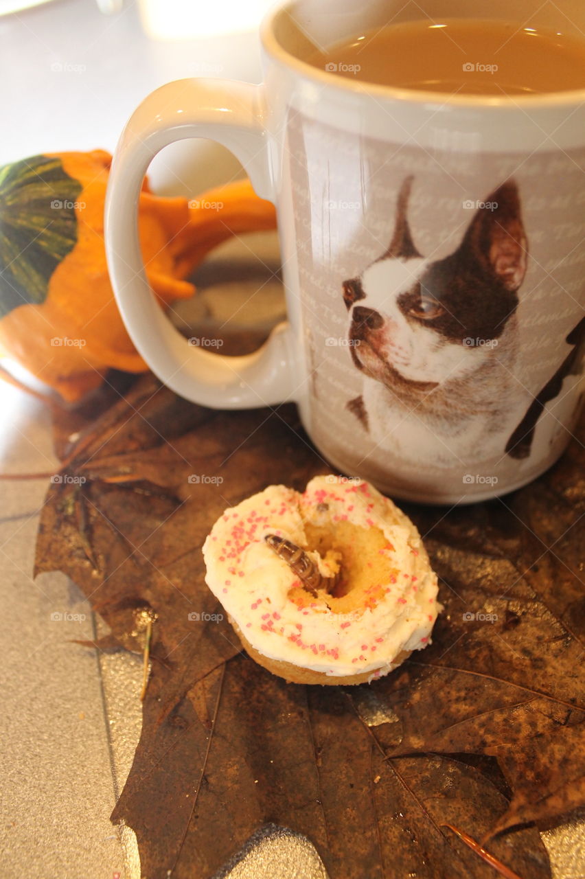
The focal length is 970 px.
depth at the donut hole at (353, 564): 0.225 metres
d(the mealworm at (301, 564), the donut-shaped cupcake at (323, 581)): 0.009 metres
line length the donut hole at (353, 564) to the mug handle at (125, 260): 0.090 metres
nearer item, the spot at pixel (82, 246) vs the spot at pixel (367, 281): The spot at pixel (367, 281)
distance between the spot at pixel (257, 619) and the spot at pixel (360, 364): 0.062 metres
